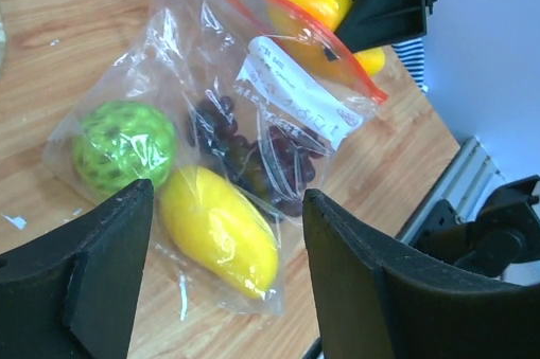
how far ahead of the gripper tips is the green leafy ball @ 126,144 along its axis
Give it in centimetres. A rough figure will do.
9 cm.

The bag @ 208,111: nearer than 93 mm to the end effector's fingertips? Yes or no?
No.

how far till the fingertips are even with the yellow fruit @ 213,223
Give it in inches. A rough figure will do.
3 in.

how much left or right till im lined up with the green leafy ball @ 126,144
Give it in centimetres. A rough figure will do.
7 cm left.

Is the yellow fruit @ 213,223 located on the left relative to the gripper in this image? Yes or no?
Yes.

